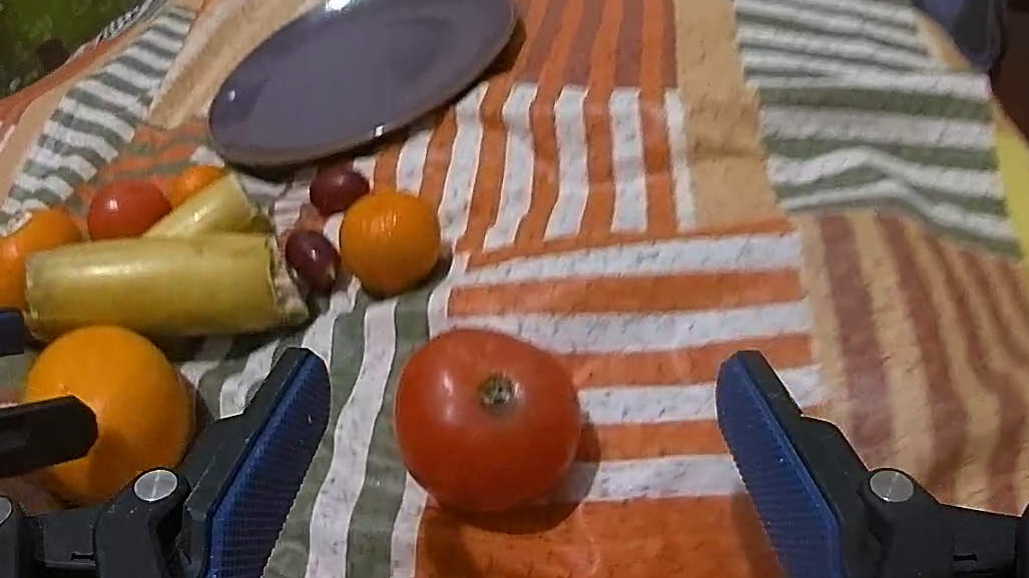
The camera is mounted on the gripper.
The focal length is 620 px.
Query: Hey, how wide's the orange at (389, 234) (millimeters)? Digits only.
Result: 37
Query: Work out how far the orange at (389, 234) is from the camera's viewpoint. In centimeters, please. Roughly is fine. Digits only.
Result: 21
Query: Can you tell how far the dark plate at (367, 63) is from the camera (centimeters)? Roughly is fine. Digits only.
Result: 36
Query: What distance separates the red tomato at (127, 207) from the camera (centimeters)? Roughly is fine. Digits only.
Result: 25
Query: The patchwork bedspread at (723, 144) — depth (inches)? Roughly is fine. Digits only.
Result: 10
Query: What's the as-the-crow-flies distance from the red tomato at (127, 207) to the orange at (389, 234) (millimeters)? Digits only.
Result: 140
